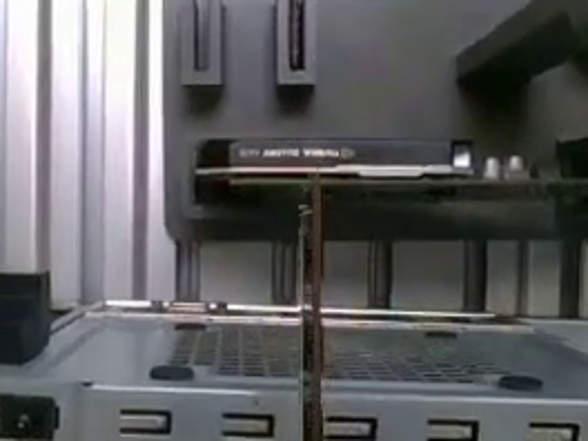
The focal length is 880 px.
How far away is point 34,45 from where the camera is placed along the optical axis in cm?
35.3

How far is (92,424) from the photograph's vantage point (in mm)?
185

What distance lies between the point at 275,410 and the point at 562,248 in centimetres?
21.2

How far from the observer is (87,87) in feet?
1.161

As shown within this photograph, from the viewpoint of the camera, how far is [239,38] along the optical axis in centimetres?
34.9

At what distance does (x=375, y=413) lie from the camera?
0.619 ft

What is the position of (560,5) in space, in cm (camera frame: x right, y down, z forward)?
(7.0, -5.7, 24.1)

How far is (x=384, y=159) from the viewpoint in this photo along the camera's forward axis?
28.1cm

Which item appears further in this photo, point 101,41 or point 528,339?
point 101,41

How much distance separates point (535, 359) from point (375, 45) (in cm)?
15.3

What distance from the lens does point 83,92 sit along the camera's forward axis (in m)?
0.354

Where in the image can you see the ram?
(310,326)

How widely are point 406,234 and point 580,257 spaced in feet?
0.238

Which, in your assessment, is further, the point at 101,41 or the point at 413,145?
the point at 101,41

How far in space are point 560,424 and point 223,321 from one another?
0.464 feet

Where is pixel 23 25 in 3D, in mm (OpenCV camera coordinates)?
(-109, -78, 353)

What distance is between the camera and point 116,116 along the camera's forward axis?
0.354 m

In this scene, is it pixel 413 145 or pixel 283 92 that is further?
pixel 283 92
